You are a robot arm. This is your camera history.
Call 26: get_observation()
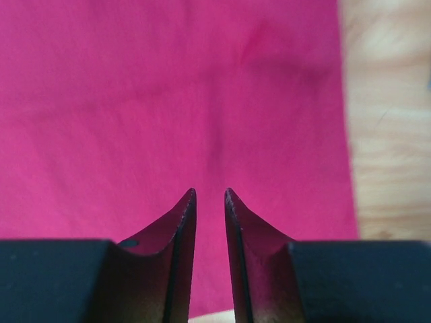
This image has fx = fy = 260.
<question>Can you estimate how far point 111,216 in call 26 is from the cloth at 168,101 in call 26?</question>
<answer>around 0.095 m</answer>
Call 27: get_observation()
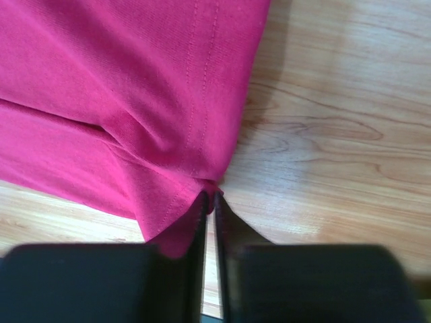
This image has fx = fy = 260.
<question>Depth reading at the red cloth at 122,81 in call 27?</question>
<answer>around 0.108 m</answer>
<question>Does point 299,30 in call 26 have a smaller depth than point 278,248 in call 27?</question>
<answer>no</answer>
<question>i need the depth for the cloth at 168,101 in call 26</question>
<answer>around 0.164 m</answer>
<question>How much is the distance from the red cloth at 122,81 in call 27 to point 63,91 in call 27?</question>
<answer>around 0.038 m</answer>
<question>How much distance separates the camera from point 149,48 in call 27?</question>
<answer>around 0.098 m</answer>
